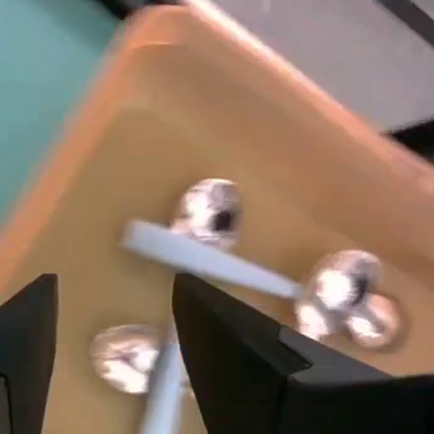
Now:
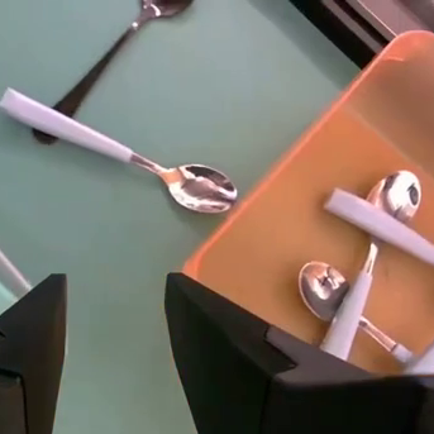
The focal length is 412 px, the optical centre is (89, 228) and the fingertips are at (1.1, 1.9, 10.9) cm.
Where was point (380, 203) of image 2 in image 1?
[190, 227]
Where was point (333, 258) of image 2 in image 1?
[140, 315]
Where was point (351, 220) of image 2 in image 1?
[156, 259]
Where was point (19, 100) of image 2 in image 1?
out of view
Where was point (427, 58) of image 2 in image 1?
[193, 45]
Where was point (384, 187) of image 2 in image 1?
[192, 206]
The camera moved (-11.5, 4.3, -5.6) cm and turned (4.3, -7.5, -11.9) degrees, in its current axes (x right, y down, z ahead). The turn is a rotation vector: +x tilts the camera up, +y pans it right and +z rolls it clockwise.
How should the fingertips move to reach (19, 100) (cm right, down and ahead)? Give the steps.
Match in image 1: out of view, so can't triangulate
Depth ≈ 25.9 cm
Right of the camera = (x - centre x) × depth / focal length = (19 - 89) × 25.9 / 412 = -4.4 cm
Down from the camera = (y - centre y) × depth / focal length = (100 - 228) × 25.9 / 412 = -8.0 cm
Offset = (right, down, depth) - fingertips = (-4.4, -8.0, 25.9) - (1.1, 1.9, 10.9) = (-5.5, -9.9, 15.0) cm
Would the fingertips close on that exact spot? no
